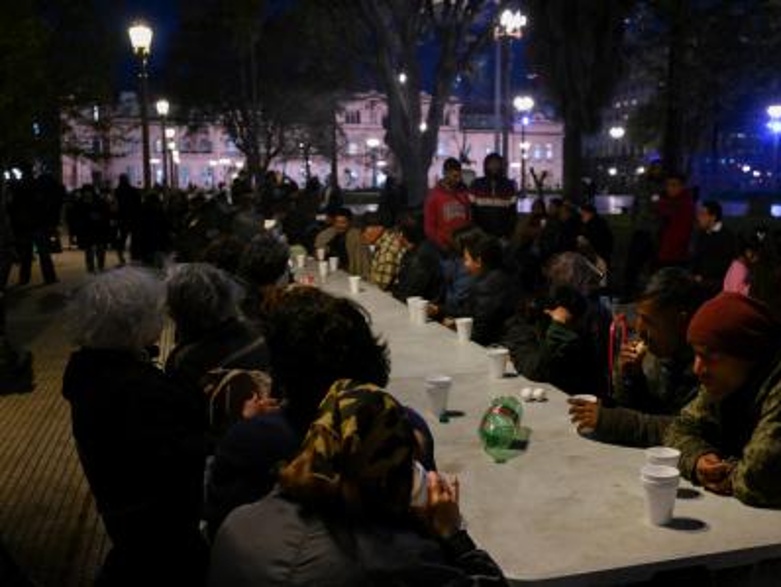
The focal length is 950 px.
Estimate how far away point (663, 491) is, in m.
2.764
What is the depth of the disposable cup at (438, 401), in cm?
403.5
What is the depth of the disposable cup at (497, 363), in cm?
480.1
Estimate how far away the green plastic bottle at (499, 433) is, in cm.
352.9
